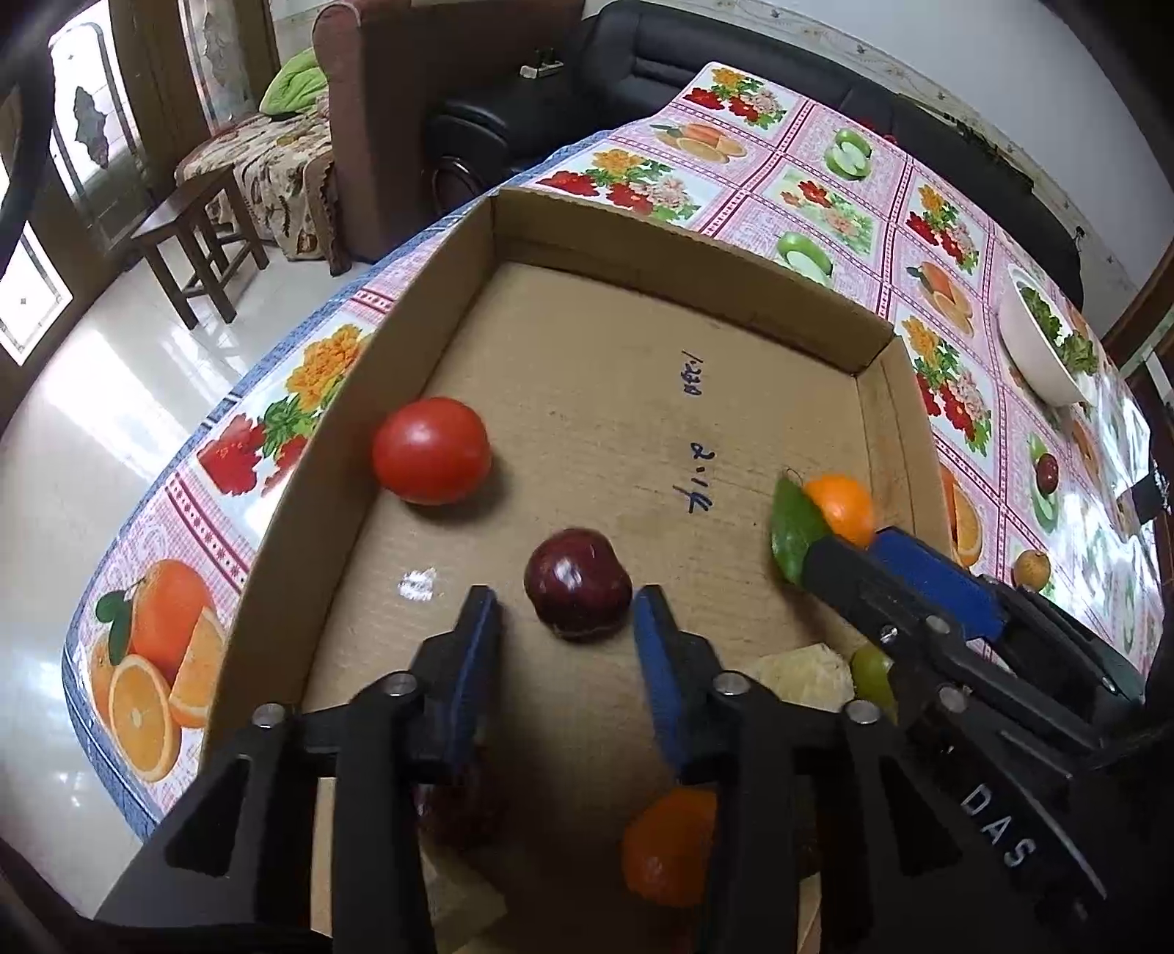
(1) Does the dark fruit at pixel x=459, y=797 appear to the left or to the right of the shallow cardboard box at pixel x=683, y=290 in the frame?
Solution: left
(2) Considering only the vertical axis of the image, is the shallow cardboard box at pixel x=683, y=290 down or up from the green leaf at pixel x=791, y=529?
Solution: up
(3) To reach the orange at pixel x=841, y=507, which way would the dark fruit at pixel x=459, y=797 need to slide across the image, right or left?
Solution: right
(4) In this photo, with respect to the green leaf at pixel x=791, y=529, does the dark red apple at pixel x=578, y=584 appear left or right?
Solution: left
(5) Going by the image alone, is the green fruit at pixel x=872, y=668 on the right or the left of the dark fruit at pixel x=459, y=797?
Solution: right
(6) What displacement of the red tomato at pixel x=431, y=450, in camera-frame left/right, up/down and forward/back, would make it coincide with the shallow cardboard box at pixel x=683, y=290? Measure in centimetres. Use signs: + is right and down and forward.
Solution: [+9.1, -8.0, +7.1]
